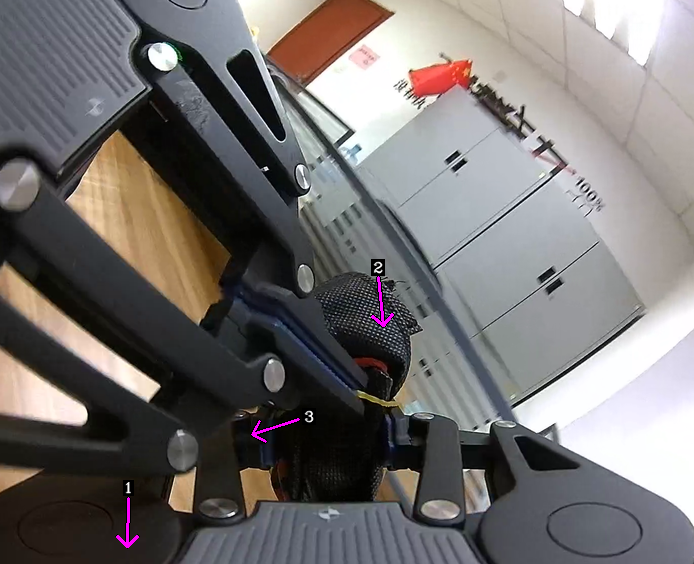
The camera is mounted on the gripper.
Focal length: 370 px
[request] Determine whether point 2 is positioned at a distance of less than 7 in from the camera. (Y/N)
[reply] Y
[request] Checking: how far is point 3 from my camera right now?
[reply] 3.8 in
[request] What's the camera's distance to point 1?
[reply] 1.6 in
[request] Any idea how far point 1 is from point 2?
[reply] 3.9 in
